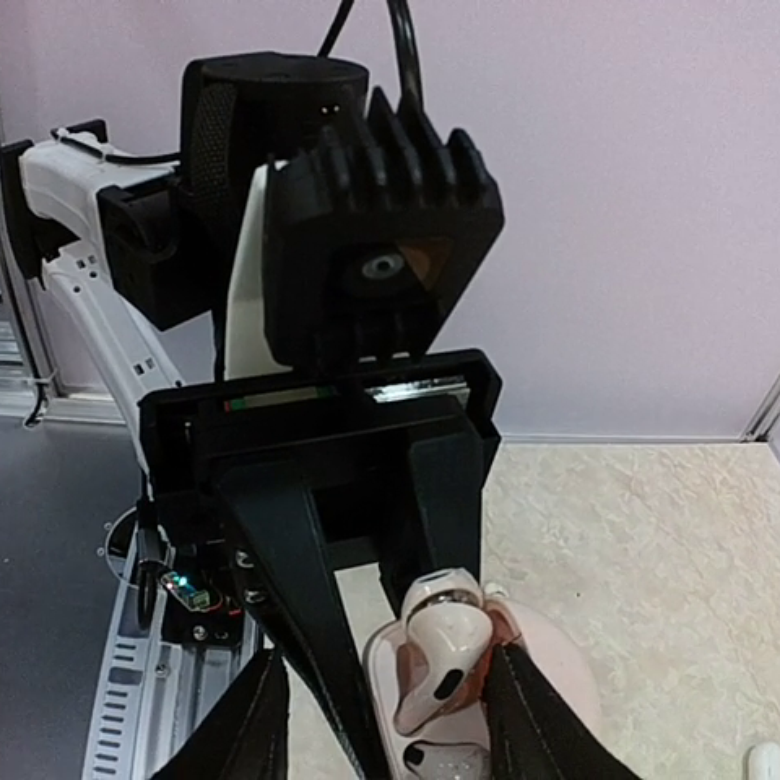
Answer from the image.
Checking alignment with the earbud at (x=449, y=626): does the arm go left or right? right
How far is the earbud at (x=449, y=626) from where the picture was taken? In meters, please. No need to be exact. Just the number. 0.09
